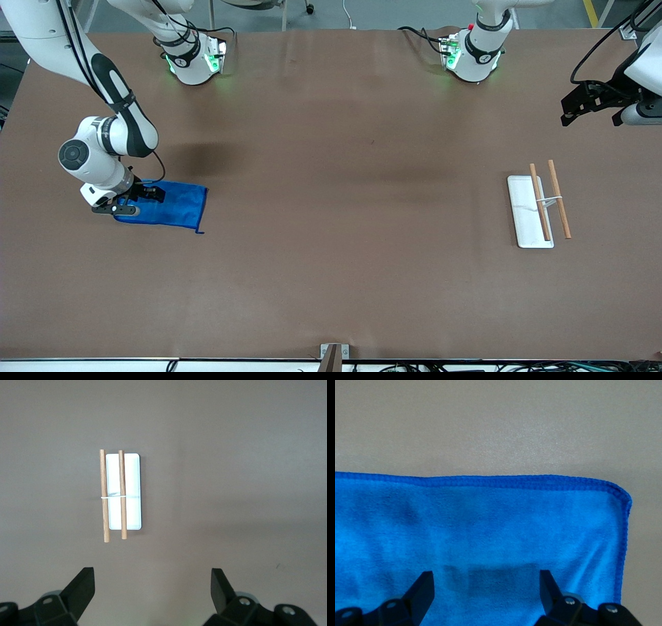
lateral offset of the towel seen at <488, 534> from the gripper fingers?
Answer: right: 0.2 centimeters
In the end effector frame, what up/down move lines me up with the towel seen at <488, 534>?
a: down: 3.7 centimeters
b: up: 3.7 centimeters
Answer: b
